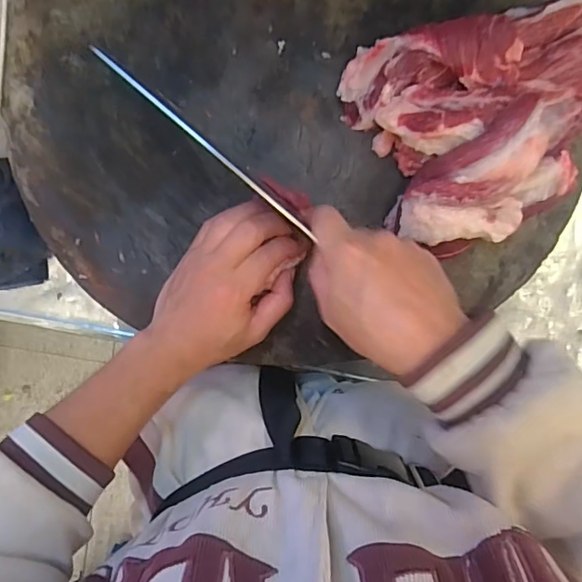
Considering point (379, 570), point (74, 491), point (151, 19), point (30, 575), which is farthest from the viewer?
point (151, 19)

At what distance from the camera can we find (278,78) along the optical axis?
41.5cm

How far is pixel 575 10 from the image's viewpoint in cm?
38.7

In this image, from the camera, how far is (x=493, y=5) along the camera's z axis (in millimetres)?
413

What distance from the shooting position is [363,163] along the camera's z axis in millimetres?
424

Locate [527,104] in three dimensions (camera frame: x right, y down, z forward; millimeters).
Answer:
(159, -125, 361)

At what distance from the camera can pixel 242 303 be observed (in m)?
0.37

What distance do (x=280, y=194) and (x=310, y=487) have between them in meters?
0.22

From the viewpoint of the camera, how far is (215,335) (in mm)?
379

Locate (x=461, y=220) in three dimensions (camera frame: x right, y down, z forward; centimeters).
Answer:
(12.5, -5.1, 39.1)

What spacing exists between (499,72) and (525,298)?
244mm

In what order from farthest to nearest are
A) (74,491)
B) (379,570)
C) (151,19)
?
(151,19)
(74,491)
(379,570)

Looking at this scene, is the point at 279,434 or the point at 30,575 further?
the point at 279,434

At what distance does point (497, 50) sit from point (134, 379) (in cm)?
34.5

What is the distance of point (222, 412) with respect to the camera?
407mm

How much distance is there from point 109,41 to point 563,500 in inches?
17.44

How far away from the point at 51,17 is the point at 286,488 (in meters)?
0.39

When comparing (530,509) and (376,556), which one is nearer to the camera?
(376,556)

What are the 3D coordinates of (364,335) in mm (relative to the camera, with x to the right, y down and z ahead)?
(45, 27, 320)

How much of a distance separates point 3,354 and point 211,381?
3.547 ft

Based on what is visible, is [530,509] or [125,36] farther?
[125,36]

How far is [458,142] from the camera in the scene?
37.9cm

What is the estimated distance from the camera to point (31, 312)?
521 mm
